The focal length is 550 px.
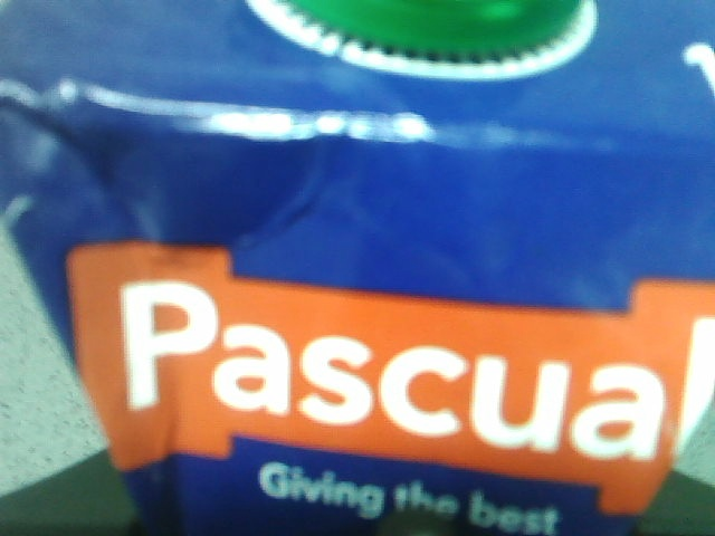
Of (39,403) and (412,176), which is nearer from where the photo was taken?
(412,176)

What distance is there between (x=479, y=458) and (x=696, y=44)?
4.9 cm

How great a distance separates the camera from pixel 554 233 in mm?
50

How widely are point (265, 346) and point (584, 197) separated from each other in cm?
3.3

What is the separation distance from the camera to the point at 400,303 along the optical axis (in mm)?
52

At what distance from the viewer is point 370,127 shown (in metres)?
0.048

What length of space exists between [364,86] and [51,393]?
0.285m

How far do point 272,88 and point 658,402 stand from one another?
0.048 metres

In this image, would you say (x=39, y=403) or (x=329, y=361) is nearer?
(x=329, y=361)

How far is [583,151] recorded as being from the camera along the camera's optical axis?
48mm

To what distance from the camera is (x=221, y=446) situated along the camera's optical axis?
0.057m

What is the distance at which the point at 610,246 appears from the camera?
0.164 feet

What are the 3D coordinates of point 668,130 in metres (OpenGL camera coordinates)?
(0.028, 0.010, -0.049)

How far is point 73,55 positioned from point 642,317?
0.060 metres

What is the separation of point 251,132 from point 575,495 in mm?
48

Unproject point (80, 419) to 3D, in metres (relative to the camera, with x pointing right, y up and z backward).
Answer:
(-0.134, -0.085, -0.266)

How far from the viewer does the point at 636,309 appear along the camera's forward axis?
0.170ft

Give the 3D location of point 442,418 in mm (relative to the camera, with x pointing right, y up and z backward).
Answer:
(8, -17, -55)

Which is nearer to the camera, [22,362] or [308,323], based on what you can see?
[308,323]

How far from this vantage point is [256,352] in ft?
0.177

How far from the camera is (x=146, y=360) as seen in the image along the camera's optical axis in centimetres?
5.5
